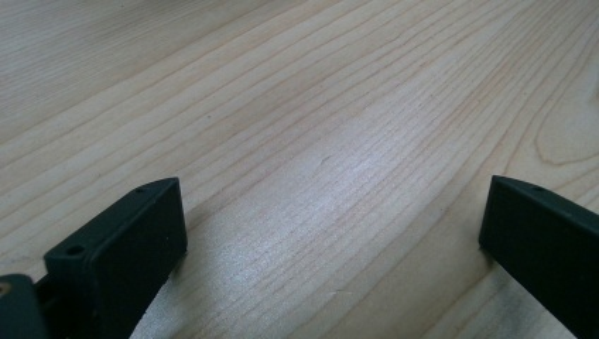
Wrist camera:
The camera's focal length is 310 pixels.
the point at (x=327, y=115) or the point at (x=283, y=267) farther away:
the point at (x=327, y=115)
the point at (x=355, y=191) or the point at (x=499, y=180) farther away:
the point at (x=355, y=191)
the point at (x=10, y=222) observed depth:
0.094 m
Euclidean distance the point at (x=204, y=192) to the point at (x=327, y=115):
0.051 m
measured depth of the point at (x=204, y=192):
0.099 m
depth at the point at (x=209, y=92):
0.117 m
